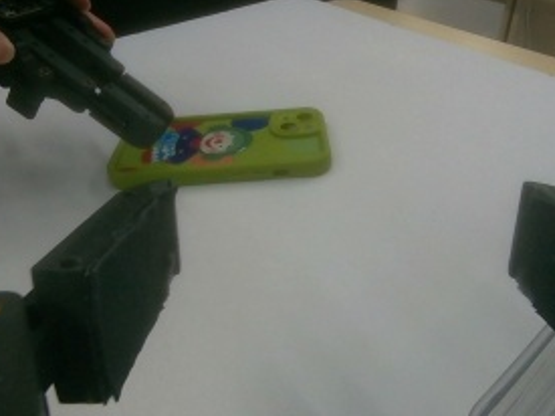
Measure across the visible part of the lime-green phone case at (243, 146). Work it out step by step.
Real size ≈ 15.0 cm
Edges: (113, 156), (328, 140)
Size in the image = √((328 - 113)² + (156 - 140)²) = 216 px
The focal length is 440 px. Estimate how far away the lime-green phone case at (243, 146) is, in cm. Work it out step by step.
Distance = focal length · real size / size in the image = 440 · 15.0 / 216 = 30.6 cm
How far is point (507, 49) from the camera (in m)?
0.512
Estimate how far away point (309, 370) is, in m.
0.184
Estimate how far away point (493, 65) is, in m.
0.428
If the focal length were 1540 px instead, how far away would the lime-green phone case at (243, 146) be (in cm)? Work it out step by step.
Distance = focal length · real size / size in the image = 1540 · 15.0 / 216 = 106.9 cm
